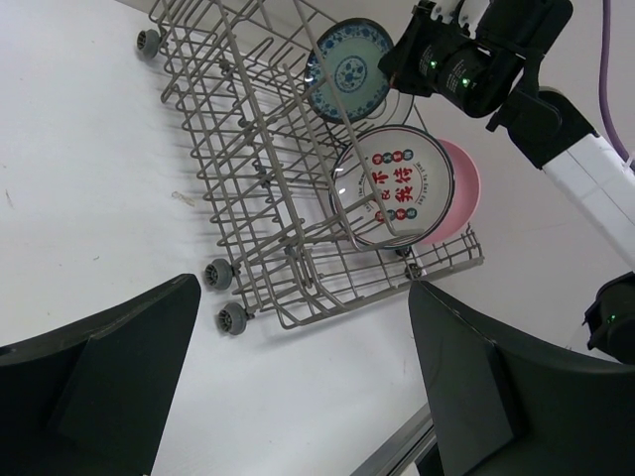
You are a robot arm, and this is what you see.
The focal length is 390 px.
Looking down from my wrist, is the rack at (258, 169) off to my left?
yes

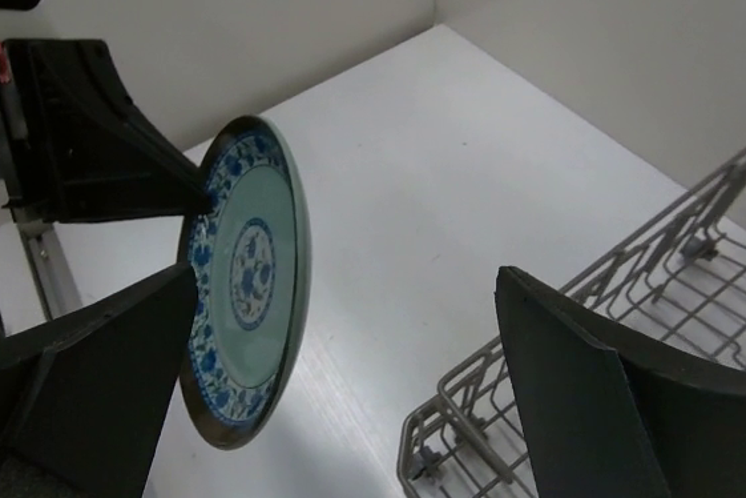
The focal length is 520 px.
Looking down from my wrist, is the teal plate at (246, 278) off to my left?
yes

